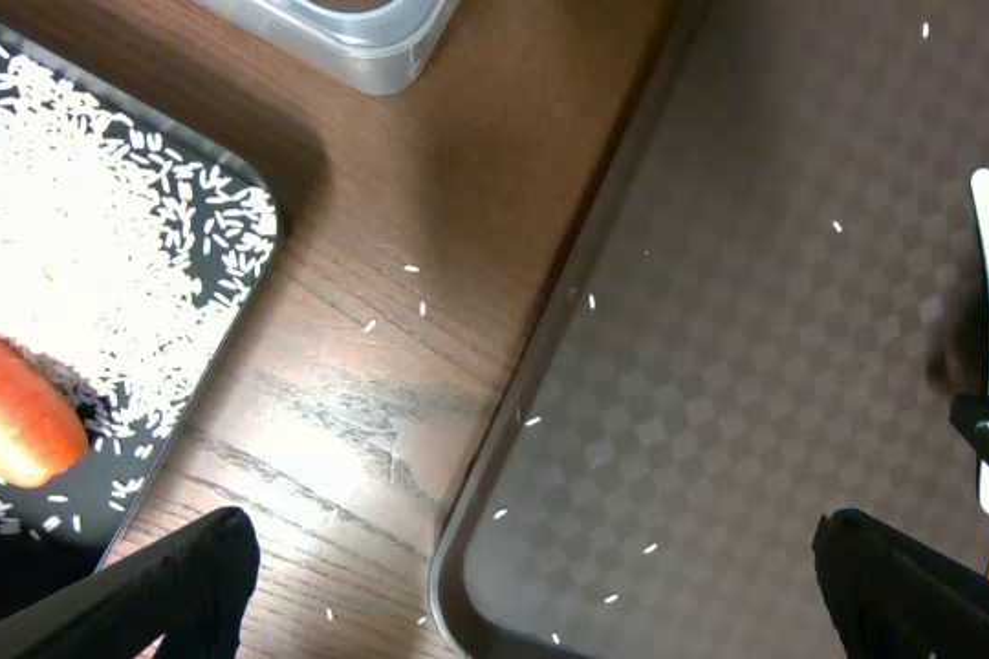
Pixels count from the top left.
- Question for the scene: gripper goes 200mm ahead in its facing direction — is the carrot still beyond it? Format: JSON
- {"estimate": false}
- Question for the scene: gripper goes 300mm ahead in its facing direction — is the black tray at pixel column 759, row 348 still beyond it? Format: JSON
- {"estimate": false}
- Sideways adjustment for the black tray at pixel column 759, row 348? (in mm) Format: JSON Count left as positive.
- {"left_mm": -99}
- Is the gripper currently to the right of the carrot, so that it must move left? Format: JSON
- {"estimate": true}
